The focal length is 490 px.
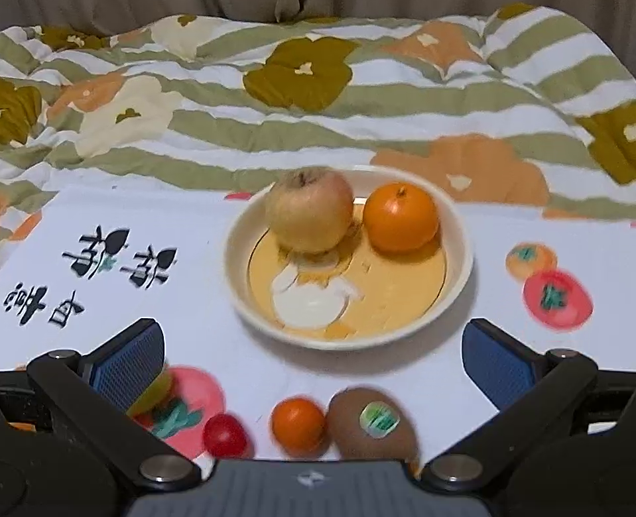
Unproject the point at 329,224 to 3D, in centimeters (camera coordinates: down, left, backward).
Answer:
(-2.6, -0.9, -38.4)

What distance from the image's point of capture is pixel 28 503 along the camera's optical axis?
0.047 m

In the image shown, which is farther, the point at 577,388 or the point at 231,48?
the point at 231,48

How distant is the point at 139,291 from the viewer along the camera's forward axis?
1.364ft

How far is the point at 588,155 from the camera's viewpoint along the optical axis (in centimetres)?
74.0

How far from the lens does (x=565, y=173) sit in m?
0.712

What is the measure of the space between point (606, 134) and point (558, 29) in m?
0.319

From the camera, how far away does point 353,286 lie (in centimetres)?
39.1

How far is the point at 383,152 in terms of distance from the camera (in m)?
0.817

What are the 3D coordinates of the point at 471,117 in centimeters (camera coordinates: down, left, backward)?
(-24.6, -27.5, -82.6)

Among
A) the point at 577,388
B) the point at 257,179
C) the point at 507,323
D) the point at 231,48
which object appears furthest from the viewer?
the point at 231,48

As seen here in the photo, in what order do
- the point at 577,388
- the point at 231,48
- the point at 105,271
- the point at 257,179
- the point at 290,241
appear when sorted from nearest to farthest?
the point at 577,388 → the point at 290,241 → the point at 105,271 → the point at 257,179 → the point at 231,48

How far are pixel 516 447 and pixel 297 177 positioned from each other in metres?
0.351

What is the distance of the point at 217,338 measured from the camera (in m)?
0.374

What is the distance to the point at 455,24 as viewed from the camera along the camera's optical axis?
1136 mm

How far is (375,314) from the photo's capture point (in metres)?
0.369

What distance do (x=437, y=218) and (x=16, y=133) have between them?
106.3 centimetres

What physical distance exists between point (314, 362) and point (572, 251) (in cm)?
24.2

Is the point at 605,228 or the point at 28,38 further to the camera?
the point at 28,38

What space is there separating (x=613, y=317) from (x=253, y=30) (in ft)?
3.613

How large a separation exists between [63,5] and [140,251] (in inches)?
58.20

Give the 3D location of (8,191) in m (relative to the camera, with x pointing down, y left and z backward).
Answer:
(-0.127, 0.651, -0.888)

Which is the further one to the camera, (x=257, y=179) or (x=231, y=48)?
(x=231, y=48)
